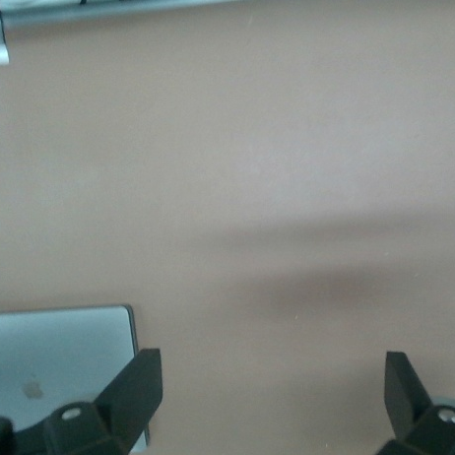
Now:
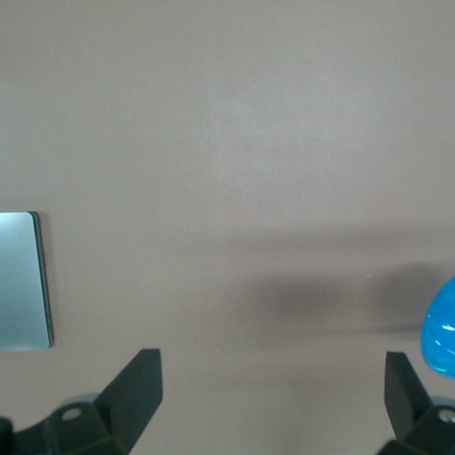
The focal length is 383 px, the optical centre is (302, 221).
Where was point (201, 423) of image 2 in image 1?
out of view
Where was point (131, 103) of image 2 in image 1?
[230, 187]
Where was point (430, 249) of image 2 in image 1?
out of view
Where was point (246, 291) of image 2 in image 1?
[358, 380]
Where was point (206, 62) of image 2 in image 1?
[309, 140]
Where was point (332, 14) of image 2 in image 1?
[443, 83]
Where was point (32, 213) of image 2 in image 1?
[126, 307]
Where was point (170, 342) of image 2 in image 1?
[276, 438]
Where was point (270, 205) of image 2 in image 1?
[382, 288]
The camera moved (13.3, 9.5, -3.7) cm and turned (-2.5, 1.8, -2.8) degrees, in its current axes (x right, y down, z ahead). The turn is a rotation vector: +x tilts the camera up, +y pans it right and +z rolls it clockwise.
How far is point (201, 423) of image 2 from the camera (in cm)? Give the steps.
Same point in image 1: out of view, so can't triangulate
Depth by eye ≈ 59.7 cm
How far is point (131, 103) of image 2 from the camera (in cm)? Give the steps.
Same point in image 1: (230, 187)
Lens distortion: small
With the camera's turn undone = (230, 187) rotated by (2.5, -1.8, 2.8) degrees = (219, 166)
Parallax in x = 219 - 131 = 88 px
Pixels from centre = 219 - 302 = -83 px
Depth = (focal length * move right - pixels from centre * move ahead) / parallax = (383 * 13.3 - (-83) * (-3.7)) / 88 = (5093.9 - 307.1) / 88 = 4786.8 / 88 = 54.4 cm
